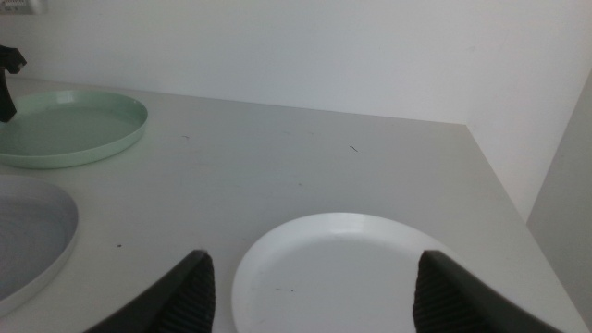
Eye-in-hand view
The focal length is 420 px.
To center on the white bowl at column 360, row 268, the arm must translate right.
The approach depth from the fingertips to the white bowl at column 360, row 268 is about 20.2 centimeters.
